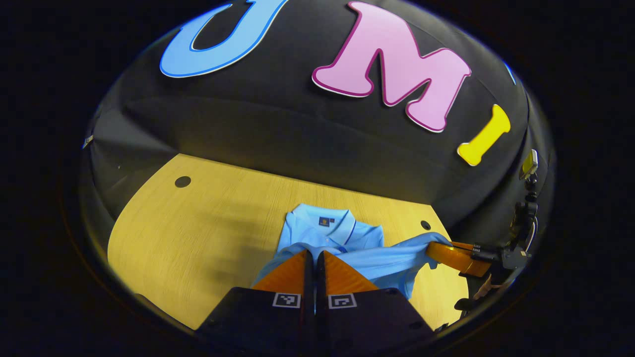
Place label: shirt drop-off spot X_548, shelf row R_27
> Which object has the greater depth, point (340, 163) or the wooden table at (198, 233)?
point (340, 163)
> Give me the range from the camera to the light blue polo shirt at (347, 233).
375 millimetres
> Which one is less deep in the scene, point (215, 259) or point (229, 223)?
point (215, 259)
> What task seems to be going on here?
Grippers are handling a garment, probably to fold it or spread it out.
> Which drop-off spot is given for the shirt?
X_548
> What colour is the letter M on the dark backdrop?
Pink
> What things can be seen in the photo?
A light blue collared shirt, a wooden table, orange-fingered grippers, square markers, a dark backdrop and large colourful letters.
